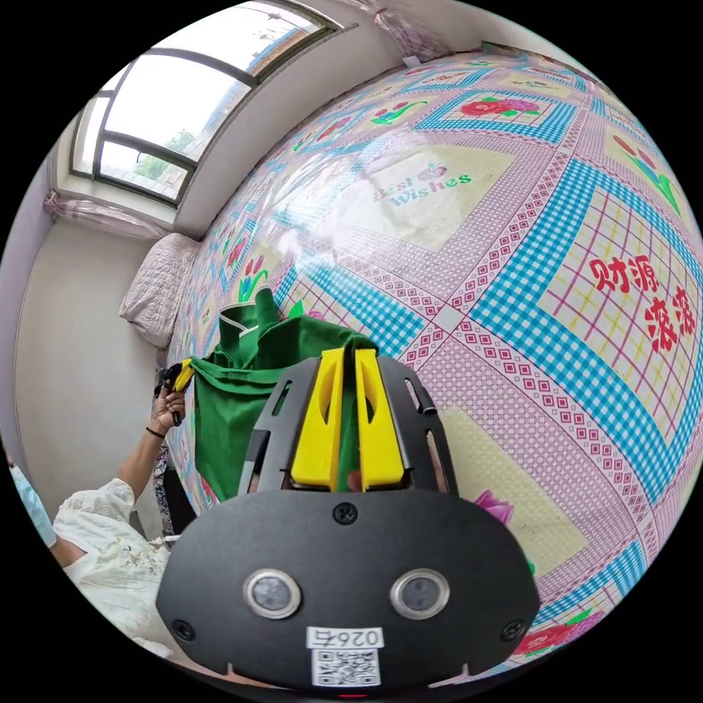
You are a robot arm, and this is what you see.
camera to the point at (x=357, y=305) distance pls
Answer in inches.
~9in
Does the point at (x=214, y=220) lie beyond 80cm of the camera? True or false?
true
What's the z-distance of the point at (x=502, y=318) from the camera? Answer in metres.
~0.14m
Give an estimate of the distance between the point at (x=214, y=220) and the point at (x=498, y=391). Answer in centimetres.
~250cm
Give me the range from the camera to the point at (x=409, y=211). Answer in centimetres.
~22cm
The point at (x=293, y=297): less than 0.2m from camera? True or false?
false
